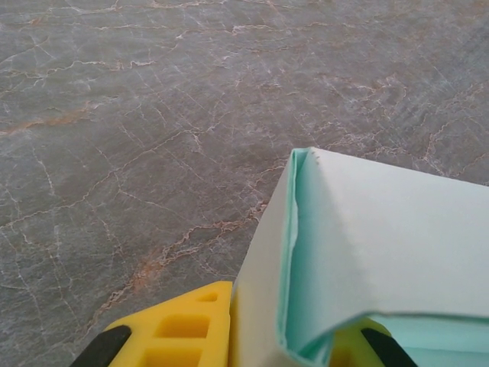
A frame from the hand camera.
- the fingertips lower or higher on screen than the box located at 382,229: lower
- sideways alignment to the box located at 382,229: right: 3.8 cm
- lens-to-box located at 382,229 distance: 8.2 cm
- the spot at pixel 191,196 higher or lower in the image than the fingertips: higher
